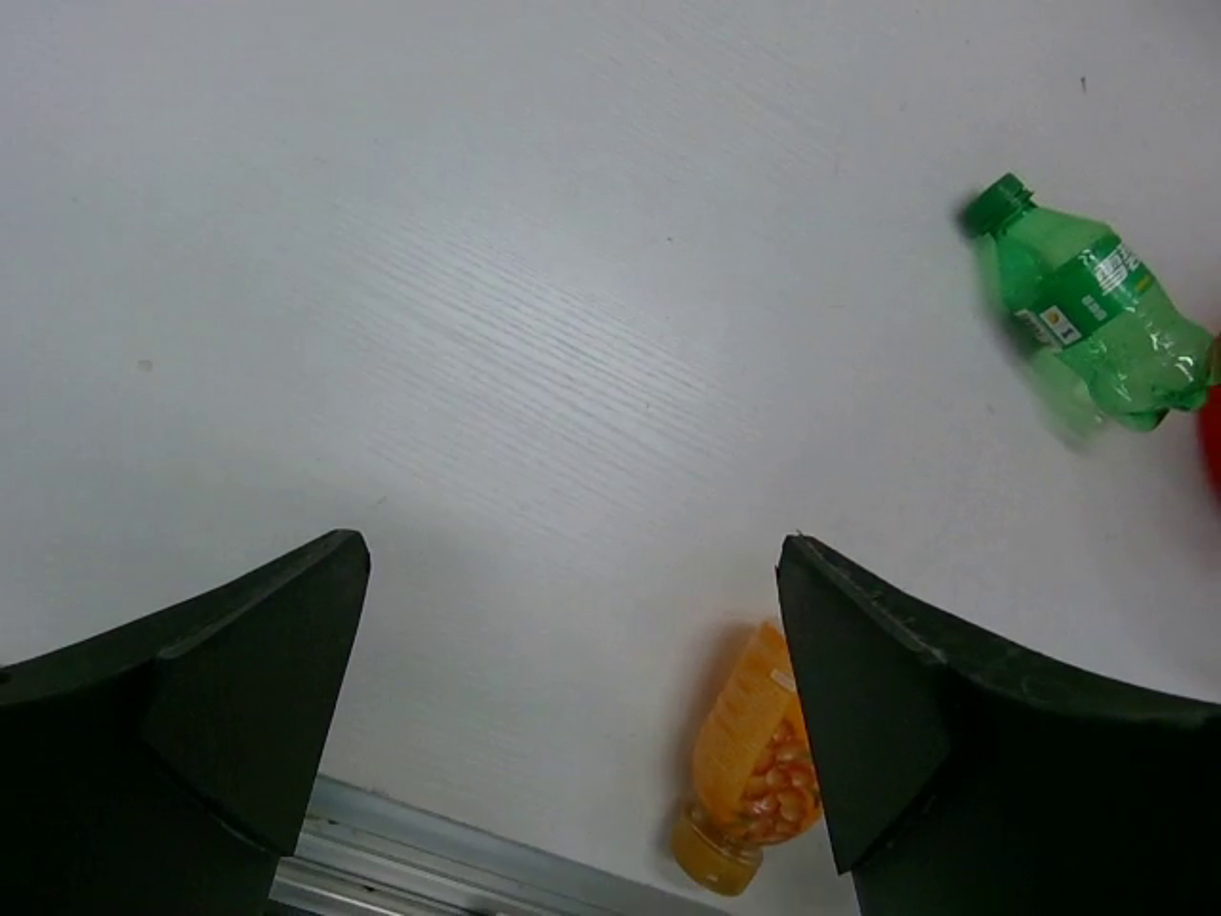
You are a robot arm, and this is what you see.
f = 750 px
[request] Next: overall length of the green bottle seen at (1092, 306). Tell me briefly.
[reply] Probably 6.2 in.
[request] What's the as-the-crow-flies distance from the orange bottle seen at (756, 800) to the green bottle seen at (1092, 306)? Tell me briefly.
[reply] 11.9 in
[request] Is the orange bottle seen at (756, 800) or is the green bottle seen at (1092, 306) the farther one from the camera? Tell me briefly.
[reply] The green bottle, by depth.
